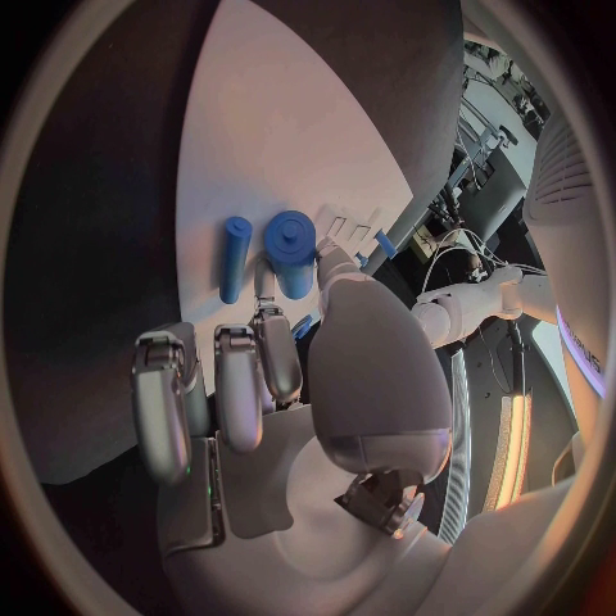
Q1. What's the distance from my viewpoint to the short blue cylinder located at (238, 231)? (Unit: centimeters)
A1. 8.0 cm

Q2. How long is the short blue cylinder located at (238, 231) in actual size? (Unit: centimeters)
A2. 4.9 cm

